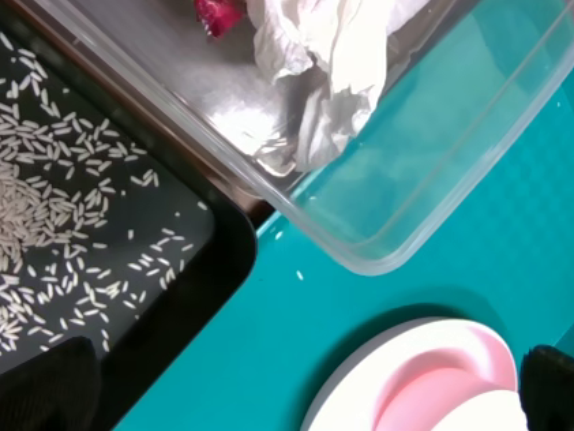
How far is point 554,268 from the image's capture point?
1.144 feet

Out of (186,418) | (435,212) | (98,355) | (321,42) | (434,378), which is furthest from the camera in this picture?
(434,378)

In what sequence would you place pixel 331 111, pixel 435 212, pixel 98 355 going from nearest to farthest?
pixel 435 212
pixel 331 111
pixel 98 355

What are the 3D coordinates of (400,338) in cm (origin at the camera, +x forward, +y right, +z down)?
(28.9, 7.4, 8.1)

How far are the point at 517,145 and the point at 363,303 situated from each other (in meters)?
0.155

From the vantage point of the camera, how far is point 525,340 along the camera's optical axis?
0.358 meters

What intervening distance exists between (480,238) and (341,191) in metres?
0.125

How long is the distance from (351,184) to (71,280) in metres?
0.154

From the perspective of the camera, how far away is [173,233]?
0.231 metres

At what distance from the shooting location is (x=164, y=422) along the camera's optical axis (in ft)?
0.843

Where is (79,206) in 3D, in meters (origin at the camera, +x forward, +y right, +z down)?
(0.213, -0.097, -0.004)

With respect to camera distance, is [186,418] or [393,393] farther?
[393,393]

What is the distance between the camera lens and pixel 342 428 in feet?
0.984

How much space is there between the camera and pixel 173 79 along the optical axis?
213 millimetres

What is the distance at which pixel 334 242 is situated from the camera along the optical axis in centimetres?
15.1

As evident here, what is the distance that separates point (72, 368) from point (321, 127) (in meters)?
0.157

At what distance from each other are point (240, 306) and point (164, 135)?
103 mm

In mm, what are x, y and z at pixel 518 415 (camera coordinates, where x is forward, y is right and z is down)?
(291, 156, 134)

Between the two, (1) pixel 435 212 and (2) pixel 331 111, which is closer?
(1) pixel 435 212

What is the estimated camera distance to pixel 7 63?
0.188 meters

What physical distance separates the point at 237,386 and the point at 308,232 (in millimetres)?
155

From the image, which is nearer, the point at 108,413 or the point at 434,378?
the point at 108,413

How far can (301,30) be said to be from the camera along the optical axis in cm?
17.1
